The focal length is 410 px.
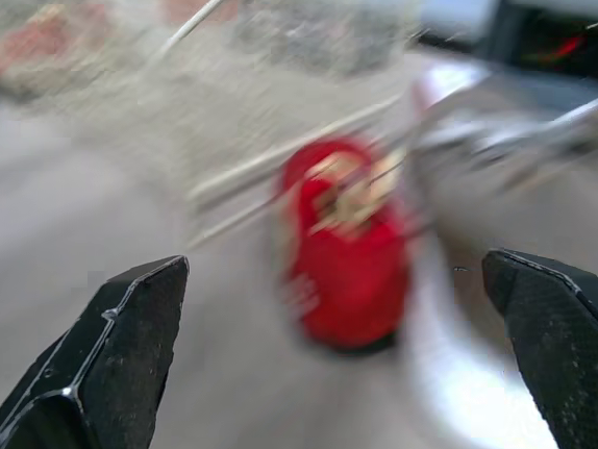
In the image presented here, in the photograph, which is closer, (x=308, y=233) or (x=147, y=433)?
(x=147, y=433)

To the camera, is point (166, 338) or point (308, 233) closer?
point (166, 338)

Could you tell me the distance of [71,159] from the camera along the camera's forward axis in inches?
11.85

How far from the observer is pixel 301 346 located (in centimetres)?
18.7

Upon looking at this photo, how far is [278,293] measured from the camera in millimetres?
213

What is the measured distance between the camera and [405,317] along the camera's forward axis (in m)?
0.18

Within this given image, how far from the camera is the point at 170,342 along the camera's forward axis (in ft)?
0.30

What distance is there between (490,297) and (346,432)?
90 millimetres

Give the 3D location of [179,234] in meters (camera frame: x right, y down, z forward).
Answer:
(-0.072, 0.007, 0.244)

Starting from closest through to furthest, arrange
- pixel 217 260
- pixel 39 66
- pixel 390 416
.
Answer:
pixel 390 416 < pixel 217 260 < pixel 39 66

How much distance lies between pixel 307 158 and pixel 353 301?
0.318 ft

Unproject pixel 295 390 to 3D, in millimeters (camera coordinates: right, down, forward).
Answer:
(-2, 70, 169)

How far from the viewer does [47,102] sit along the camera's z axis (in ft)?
1.17

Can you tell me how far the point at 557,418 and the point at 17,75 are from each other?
0.44 m

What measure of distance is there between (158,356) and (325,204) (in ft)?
0.40

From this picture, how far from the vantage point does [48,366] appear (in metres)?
0.06

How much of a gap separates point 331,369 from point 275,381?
0.084 ft

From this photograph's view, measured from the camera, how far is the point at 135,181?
0.930 ft

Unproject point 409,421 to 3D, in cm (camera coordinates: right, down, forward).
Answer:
(4.5, 8.0, 16.2)

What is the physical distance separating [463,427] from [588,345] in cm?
11.3

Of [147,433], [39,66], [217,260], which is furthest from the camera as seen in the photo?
[39,66]

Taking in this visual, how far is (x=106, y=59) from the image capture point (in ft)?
1.25

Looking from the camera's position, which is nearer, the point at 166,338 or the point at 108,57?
the point at 166,338
